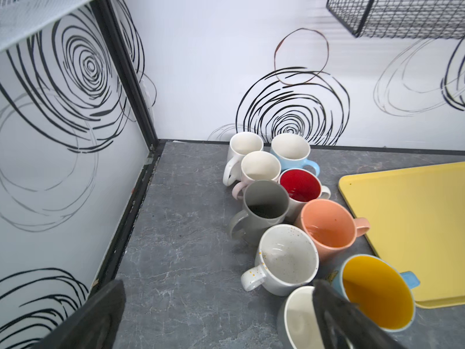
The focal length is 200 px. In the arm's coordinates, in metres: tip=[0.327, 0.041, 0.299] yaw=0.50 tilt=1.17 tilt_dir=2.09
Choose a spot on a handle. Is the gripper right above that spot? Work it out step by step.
Handle: pixel (252, 278)
Where the gripper would land: (223, 335)
Offset right in the picture ≈ 0.046 m
Offset up in the picture ≈ 0.058 m
Picture right, in the arm's axes = (cos(yaw), sin(yaw)) = (cos(0.50), sin(0.50)) = (0.878, 0.479)
Picture up, in the arm's axes = (-sin(yaw), cos(yaw)) = (-0.479, 0.878)
Move = offset right · picture right + offset up · picture up = 0.046 · (0.878, 0.479) + 0.058 · (-0.479, 0.878) = (0.013, 0.073) m
New position = tip + move = (0.327, 0.041) + (0.013, 0.073) = (0.340, 0.114) m
Length of the move = √(0.013² + 0.073²) = 0.074 m
Lined up (within 0.02 m)? 0.074 ≥ 0.02, so no
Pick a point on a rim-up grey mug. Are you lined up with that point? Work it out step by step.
Rim-up grey mug: pixel (246, 226)
Where the gripper would land: (223, 335)
Offset right in the picture ≈ 0.047 m
Offset up in the picture ≈ 0.147 m
Picture right, in the arm's axes = (cos(yaw), sin(yaw)) = (cos(0.50), sin(0.50)) = (0.878, 0.479)
Picture up, in the arm's axes = (-sin(yaw), cos(yaw)) = (-0.479, 0.878)
Move = offset right · picture right + offset up · picture up = 0.047 · (0.878, 0.479) + 0.147 · (-0.479, 0.878) = (-0.029, 0.152) m
New position = tip + move = (0.327, 0.041) + (-0.029, 0.152) = (0.298, 0.193) m
Length of the move = √((-0.029)² + 0.152²) = 0.155 m
Lined up (within 0.02 m)? 0.155 ≥ 0.02, so no
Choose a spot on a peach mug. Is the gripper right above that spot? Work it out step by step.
Peach mug: pixel (326, 221)
Where the gripper would land: (223, 335)
Offset right in the picture ≈ 0.205 m
Offset up in the picture ≈ 0.163 m
Picture right, in the arm's axes = (cos(yaw), sin(yaw)) = (cos(0.50), sin(0.50)) = (0.878, 0.479)
Picture up, in the arm's axes = (-sin(yaw), cos(yaw)) = (-0.479, 0.878)
Move = offset right · picture right + offset up · picture up = 0.205 · (0.878, 0.479) + 0.163 · (-0.479, 0.878) = (0.102, 0.241) m
New position = tip + move = (0.327, 0.041) + (0.102, 0.241) = (0.429, 0.282) m
Length of the move = √(0.102² + 0.241²) = 0.262 m
Lined up (within 0.02 m)? 0.262 ≥ 0.02, so no
